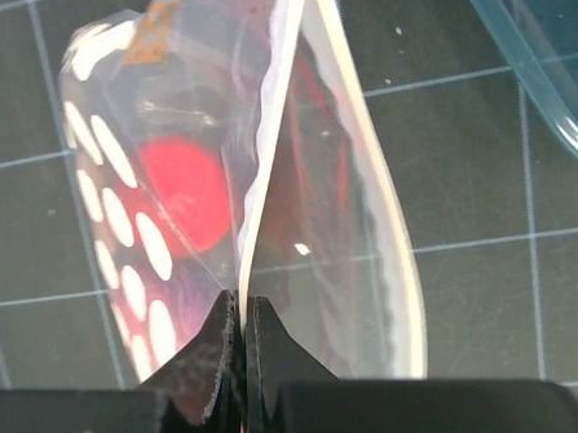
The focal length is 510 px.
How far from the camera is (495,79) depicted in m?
0.327

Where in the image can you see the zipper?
(274, 122)

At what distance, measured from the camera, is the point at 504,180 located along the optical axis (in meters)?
0.337

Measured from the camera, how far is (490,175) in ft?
1.106

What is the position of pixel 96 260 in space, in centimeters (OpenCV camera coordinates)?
(-14.7, 3.3, 37.7)

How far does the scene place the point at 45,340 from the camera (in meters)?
0.394

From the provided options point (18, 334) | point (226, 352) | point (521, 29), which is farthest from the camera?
point (18, 334)

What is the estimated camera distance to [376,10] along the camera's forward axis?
328 mm

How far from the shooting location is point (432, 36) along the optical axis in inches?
12.87

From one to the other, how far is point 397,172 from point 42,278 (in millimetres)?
280

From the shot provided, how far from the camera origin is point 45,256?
0.381 m

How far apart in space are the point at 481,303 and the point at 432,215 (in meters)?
0.070

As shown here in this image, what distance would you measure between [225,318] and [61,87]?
30.3cm

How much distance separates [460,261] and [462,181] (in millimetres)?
54

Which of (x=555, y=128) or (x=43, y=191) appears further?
(x=43, y=191)

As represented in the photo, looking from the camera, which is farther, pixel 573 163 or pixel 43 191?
pixel 43 191

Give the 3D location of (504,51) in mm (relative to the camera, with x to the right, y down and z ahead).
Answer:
(103, -79, 254)

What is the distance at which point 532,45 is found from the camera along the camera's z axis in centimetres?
32.2
